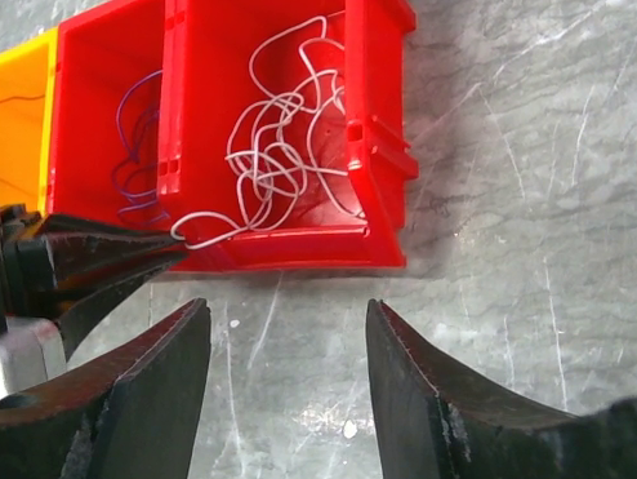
Q: How far into the scene is point (276, 58), counting from the camera?
A: 0.346 meters
Q: Could you check which is nearer to the camera, point (493, 16) or point (217, 350)?
A: point (493, 16)
Q: Tell me the distance between the camera and point (80, 120).
A: 0.366 meters
Q: I want to know how far point (152, 420) is from the camera.
A: 0.092 meters
Q: If I'm looking through this camera, how far away is point (393, 273)?
A: 0.293 meters
Q: Estimate the camera's range to point (215, 185).
A: 0.310 meters
